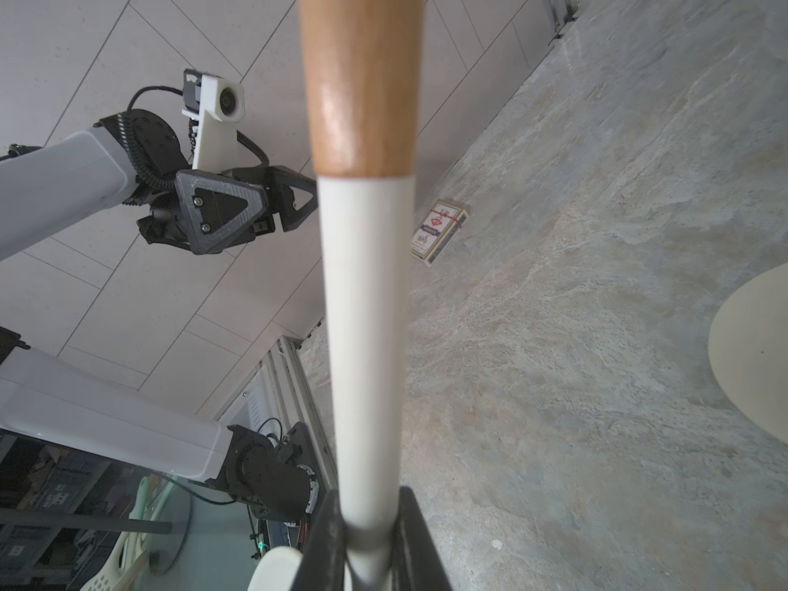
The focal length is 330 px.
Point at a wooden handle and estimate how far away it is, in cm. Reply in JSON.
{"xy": [359, 35], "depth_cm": 3.6}
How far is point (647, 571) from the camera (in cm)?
22.8
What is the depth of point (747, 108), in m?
0.309
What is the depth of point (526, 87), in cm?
52.5
